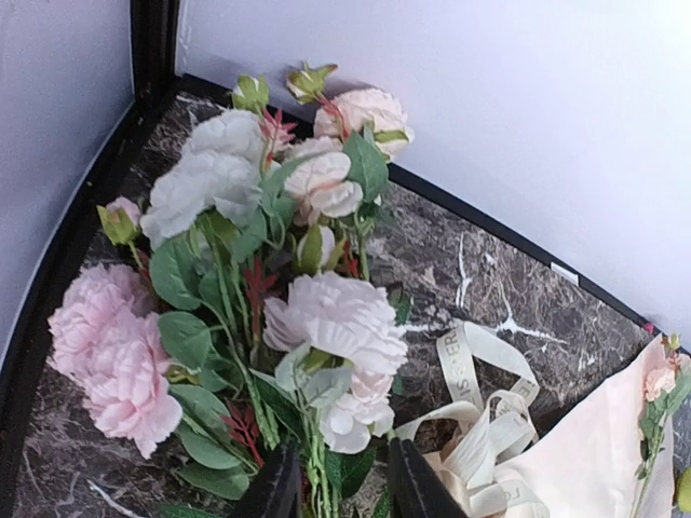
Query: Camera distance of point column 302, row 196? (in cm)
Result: 24.2
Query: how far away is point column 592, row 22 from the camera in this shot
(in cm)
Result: 16.2
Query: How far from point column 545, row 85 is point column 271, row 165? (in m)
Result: 0.205
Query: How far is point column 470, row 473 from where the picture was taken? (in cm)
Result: 22.8
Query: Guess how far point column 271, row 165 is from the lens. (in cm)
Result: 22.7
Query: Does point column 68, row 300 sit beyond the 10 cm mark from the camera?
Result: yes
